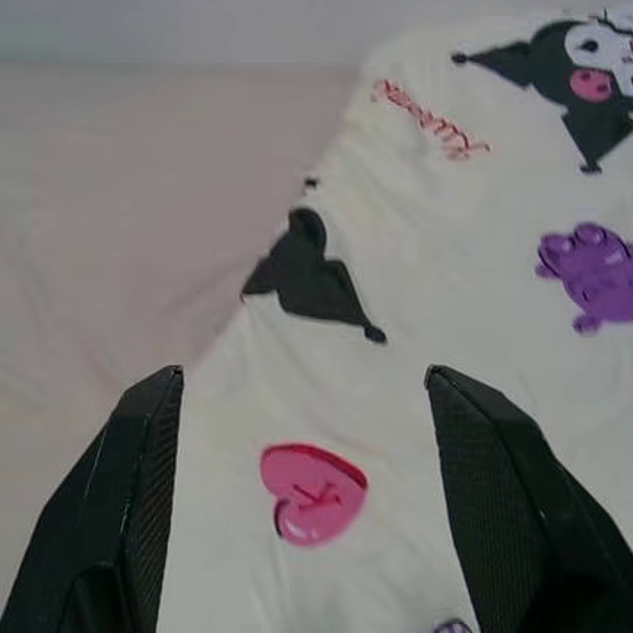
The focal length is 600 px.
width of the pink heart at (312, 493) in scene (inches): 2.2
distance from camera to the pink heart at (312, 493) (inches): 14.1
